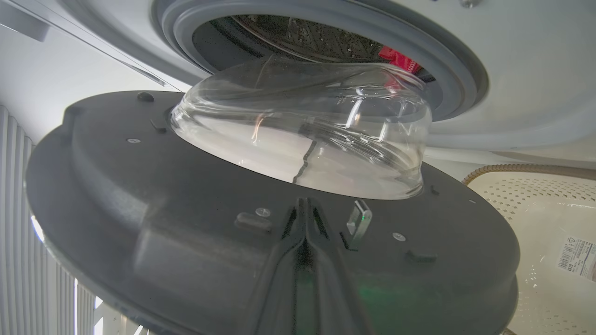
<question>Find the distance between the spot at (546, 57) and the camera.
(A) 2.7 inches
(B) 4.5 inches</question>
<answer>(B)</answer>
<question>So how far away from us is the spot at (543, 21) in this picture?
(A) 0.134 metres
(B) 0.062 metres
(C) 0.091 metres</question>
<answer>(C)</answer>
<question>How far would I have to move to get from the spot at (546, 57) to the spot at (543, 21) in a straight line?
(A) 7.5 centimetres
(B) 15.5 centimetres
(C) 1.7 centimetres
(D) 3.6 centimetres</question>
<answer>(D)</answer>
